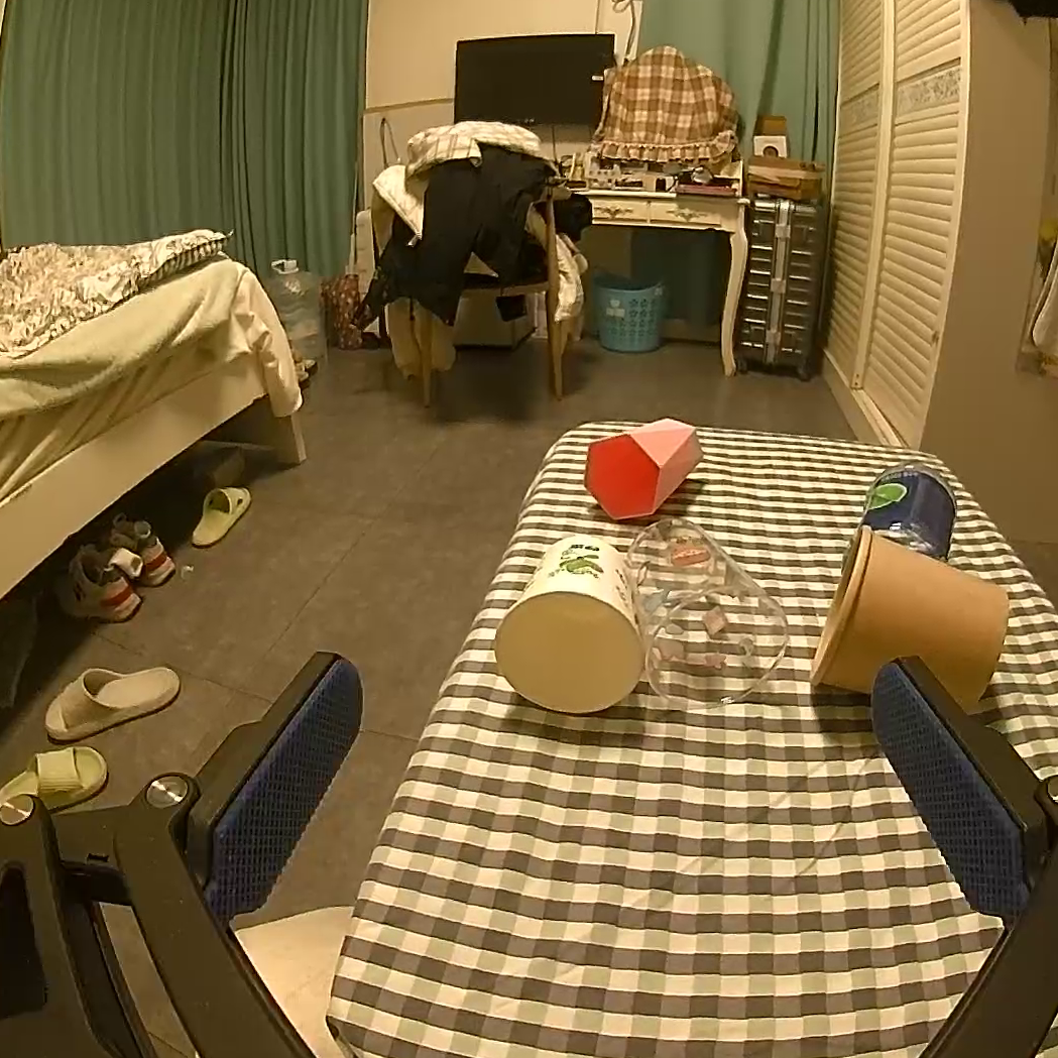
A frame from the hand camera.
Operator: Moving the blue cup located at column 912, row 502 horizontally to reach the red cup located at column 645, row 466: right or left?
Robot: Left
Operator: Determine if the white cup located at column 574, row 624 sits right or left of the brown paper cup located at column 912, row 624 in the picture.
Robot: Left
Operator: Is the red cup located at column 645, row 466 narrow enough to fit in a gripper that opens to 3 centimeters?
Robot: Nope
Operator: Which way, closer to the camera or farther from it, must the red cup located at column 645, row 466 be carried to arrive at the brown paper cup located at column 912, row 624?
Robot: Closer
